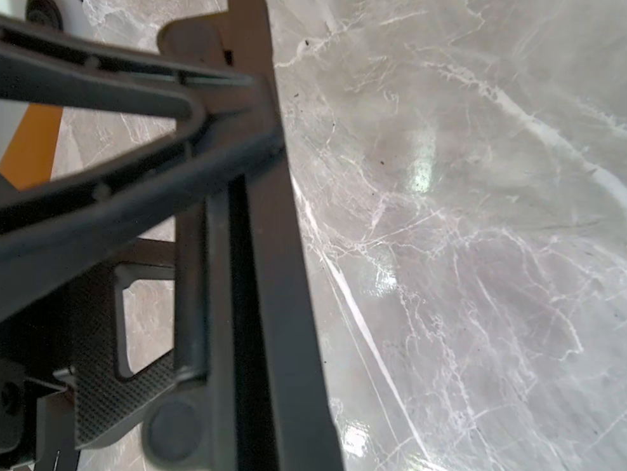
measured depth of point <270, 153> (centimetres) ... 8.7
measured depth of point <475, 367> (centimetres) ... 19.3
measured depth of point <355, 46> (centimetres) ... 26.4
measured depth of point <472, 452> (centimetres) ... 18.8
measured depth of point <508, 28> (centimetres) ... 21.0
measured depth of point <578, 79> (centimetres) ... 18.8
